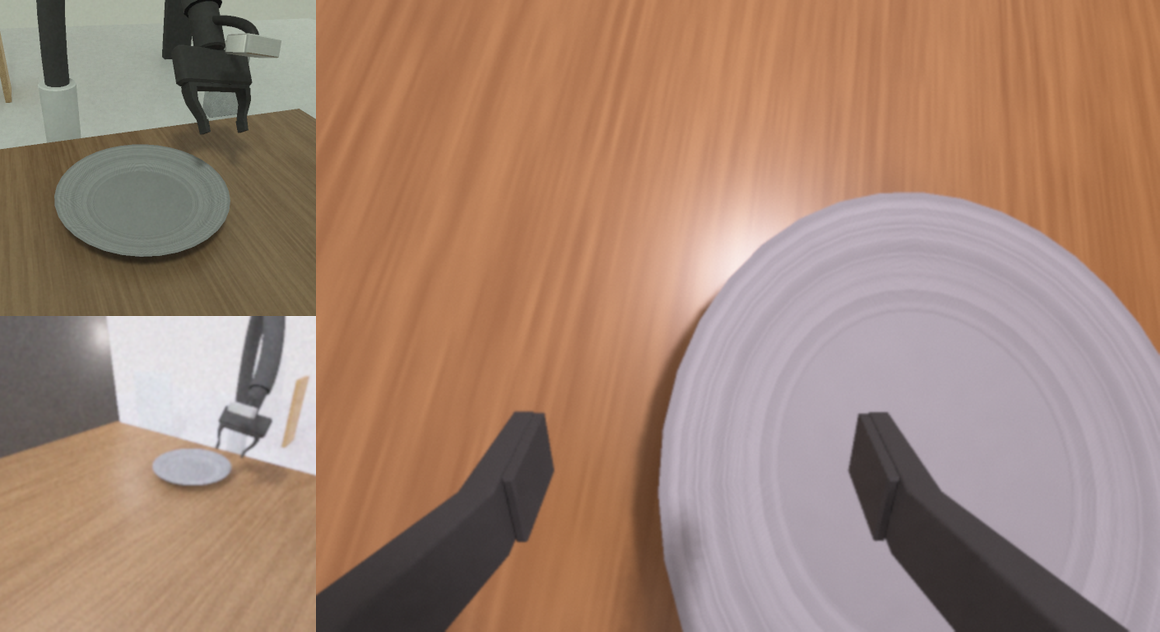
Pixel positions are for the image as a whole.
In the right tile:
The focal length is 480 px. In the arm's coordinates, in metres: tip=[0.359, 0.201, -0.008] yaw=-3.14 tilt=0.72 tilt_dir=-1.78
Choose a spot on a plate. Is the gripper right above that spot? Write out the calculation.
Plate: pixel (961, 383)
Going straight down, the gripper lands at: (665, 434)
Error right in the picture ≈ 0.142 m
Error up in the picture ≈ 0.024 m
Picture right, in the arm's axes = (cos(yaw), sin(yaw)) = (cos(-3.14), sin(-3.14)) = (-1.000, -0.002)
Picture up, in the arm's axes = (-sin(yaw), cos(yaw)) = (0.002, -1.000)
Move = error right · picture right + error up · picture up = 0.142 · (-1.000, -0.002) + 0.024 · (0.002, -1.000) = (-0.142, -0.024) m
Target = tip + move = (0.359, 0.201) + (-0.142, -0.024) = (0.217, 0.177) m
Distance to move = √((-0.142)² + (-0.024)²) = 0.144 m
Lined up (within 0.02 m)? 0.144 ≥ 0.02, so no
